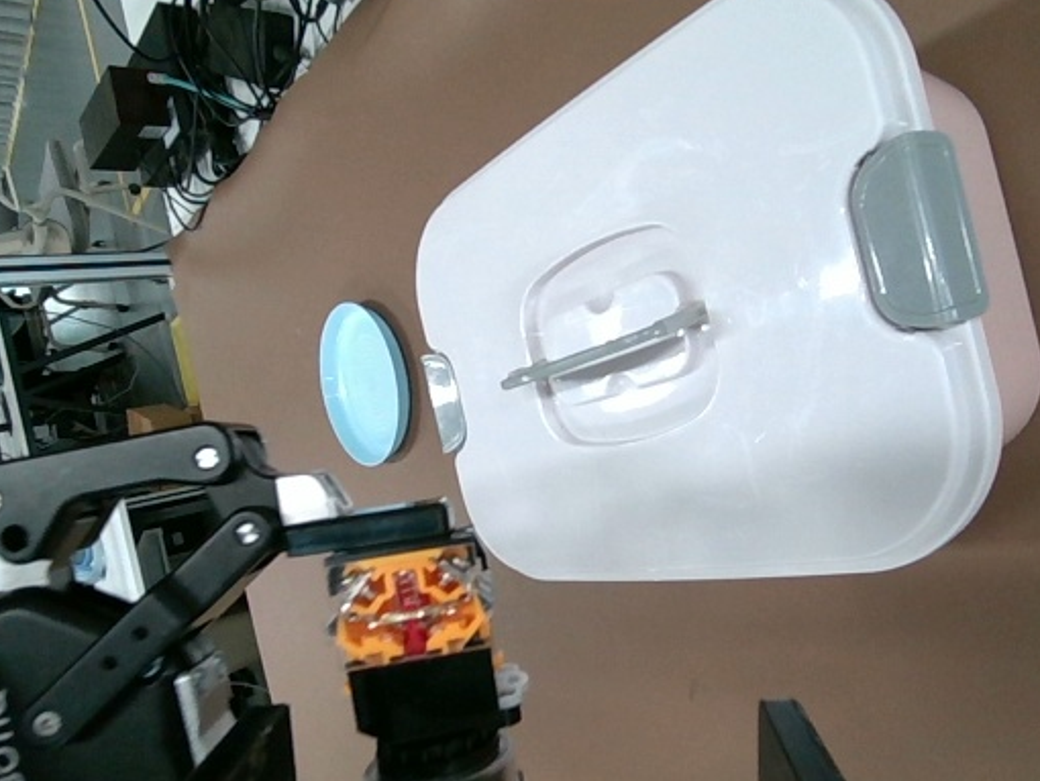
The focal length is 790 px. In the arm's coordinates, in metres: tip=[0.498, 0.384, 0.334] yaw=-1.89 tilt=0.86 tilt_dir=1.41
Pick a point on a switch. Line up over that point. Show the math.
Switch: pixel (419, 653)
Going straight down, the gripper lands at: (927, 516)
Error right in the picture ≈ -0.014 m
Error up in the picture ≈ 0.016 m (measured in the arm's xy plane; from this camera angle, the point appears below the landing spot)
Picture right, in the arm's axes = (cos(yaw), sin(yaw)) = (cos(-1.89), sin(-1.89)) = (-0.314, -0.949)
Picture up, in the arm's axes = (-sin(yaw), cos(yaw)) = (0.949, -0.314)
Move = error right × picture right + error up × picture up = -0.014 × (-0.314, -0.949) + 0.016 × (0.949, -0.314) = (0.020, 0.008) m
Goal = tip + move = (0.498, 0.384) + (0.020, 0.008) = (0.518, 0.392) m
Distance to move = √(0.020² + 0.008²) = 0.022 m
Lined up before the move (within 0.02 m)? 0.022 ≥ 0.02, so no
